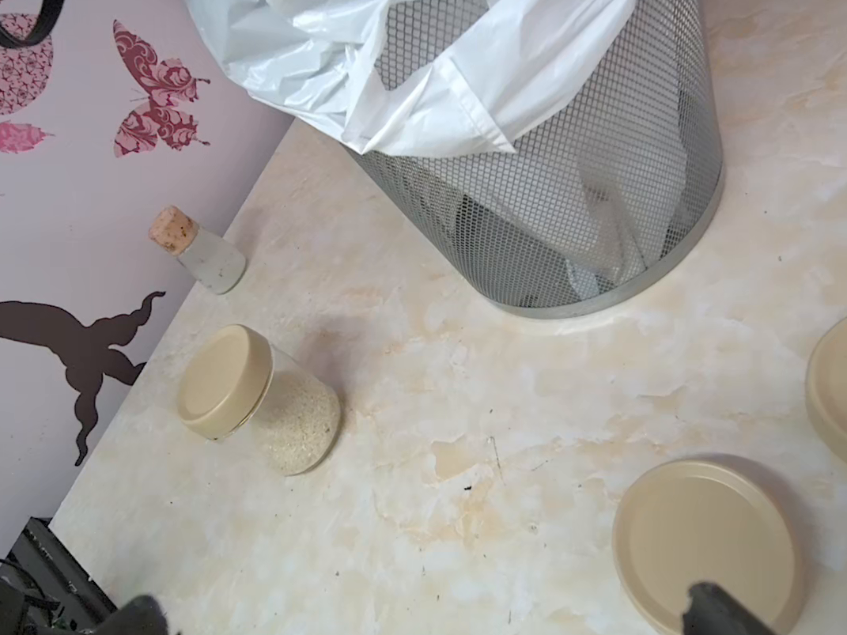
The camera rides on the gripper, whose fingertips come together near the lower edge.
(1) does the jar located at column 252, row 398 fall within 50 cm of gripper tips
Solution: Yes
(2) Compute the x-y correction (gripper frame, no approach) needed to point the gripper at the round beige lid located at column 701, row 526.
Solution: Right 13.7 cm; down 11.9 cm
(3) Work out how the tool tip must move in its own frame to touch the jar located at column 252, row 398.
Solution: Left 13.0 cm; down 13.5 cm; forward 26.1 cm
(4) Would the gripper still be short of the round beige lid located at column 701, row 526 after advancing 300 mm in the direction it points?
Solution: No
